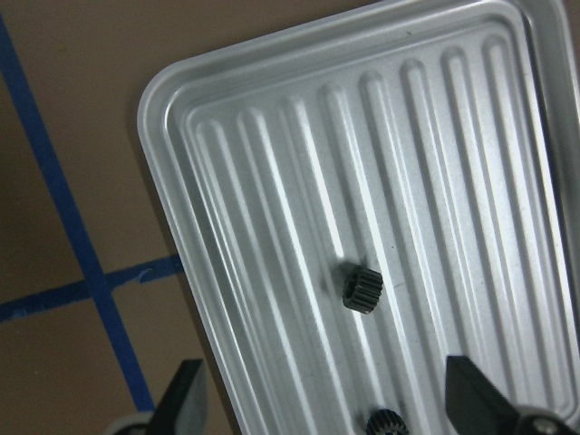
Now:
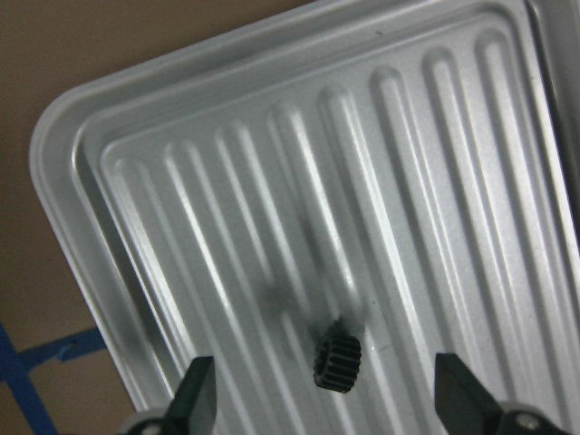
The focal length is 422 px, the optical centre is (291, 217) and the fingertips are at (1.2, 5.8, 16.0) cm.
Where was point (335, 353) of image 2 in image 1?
[363, 281]
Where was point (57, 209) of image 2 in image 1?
[153, 156]
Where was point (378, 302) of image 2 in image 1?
[396, 247]
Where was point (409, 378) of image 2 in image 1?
[417, 311]
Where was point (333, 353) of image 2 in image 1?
[361, 281]
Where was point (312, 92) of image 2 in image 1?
[354, 76]
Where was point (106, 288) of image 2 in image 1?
[184, 224]
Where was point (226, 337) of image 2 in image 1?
[274, 269]
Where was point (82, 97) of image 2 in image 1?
[180, 69]
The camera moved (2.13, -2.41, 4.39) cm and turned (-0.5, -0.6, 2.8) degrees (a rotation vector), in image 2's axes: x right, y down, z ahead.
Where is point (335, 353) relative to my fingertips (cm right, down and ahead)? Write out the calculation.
Same point in image 1: (363, 281)
Lens distortion: small
Corrected for the turn = (363, 281) rotated by (0.5, 0.6, -2.8) degrees = (370, 274)
Disparity in y = 274 - 353 = -79 px
Pixels from centre = 274 - 217 = 57 px
Depth = (focal length * move down - pixels from centre * move ahead) / disparity = (422 * (-2.41) - 57 * 4.39) / (-79) = (-1017.02 - 250.23) / (-79) = -1267.25 / (-79) = 16.0 cm
Right of the camera = (x - centre x) * depth / focal length = (335 - 291) * 16.0 / 422 = 1.7 cm
Down from the camera = (y - centre y) * depth / focal length = (353 - 217) * 16.0 / 422 = 5.2 cm
Offset = (right, down, depth) - fingertips = (1.7, 5.2, 16.0) - (1.2, 5.8, 16.0) = (0.5, -0.6, 0.0) cm
Between the fingers? yes
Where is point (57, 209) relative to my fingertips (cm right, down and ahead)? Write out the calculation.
Same point in image 1: (153, 156)
Lens distortion: small
Corrected for the turn = (153, 156) rotated by (0.5, 0.6, -2.8) degrees = (155, 159)
Disparity in x = 155 - 57 = 98 px
Pixels from centre = 155 - 291 = -136 px
Depth = (focal length * move right - pixels from centre * move ahead) / disparity = (422 * 2.13 - (-136) * 4.39) / 98 = (898.86 - (-597.04)) / 98 = 1495.9 / 98 = 15.3 cm
Right of the camera = (x - centre x) * depth / focal length = (57 - 291) * 15.3 / 422 = -8.5 cm
Down from the camera = (y - centre y) * depth / focal length = (209 - 217) * 15.3 / 422 = -0.3 cm
Offset = (right, down, depth) - fingertips = (-8.5, -0.3, 15.3) - (1.2, 5.8, 16.0) = (-9.7, -6.1, -0.7) cm
Between the fingers? no
